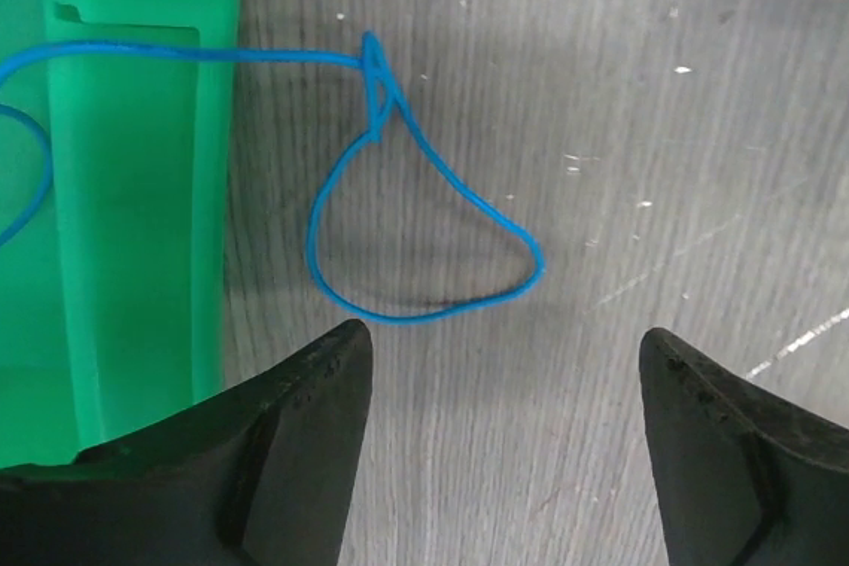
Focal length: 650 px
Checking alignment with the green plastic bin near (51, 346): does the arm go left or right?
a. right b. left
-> b
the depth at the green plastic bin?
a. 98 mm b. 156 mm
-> b
